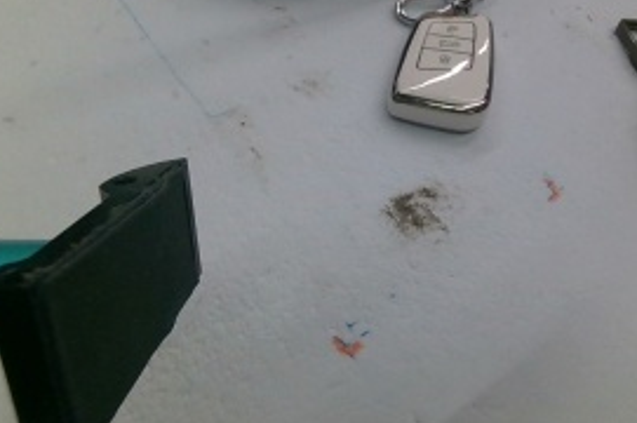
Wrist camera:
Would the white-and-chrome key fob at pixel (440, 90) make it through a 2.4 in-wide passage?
Yes
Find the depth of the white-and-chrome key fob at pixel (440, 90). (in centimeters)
Approximately 20.2 cm
